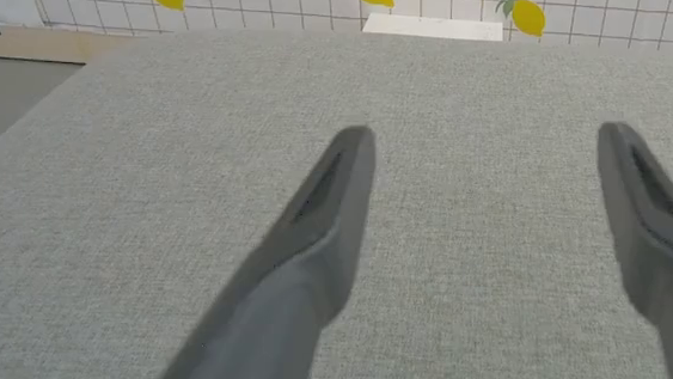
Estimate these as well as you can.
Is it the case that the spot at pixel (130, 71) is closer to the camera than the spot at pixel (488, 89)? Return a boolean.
False
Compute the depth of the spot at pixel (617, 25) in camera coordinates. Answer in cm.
85.3 cm.
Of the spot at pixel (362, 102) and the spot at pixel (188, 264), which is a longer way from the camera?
The spot at pixel (362, 102).
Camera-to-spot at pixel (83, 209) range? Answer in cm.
31.7 cm.
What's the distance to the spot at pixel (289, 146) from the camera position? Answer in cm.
33.6 cm.
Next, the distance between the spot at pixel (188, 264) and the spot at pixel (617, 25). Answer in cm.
81.8 cm.
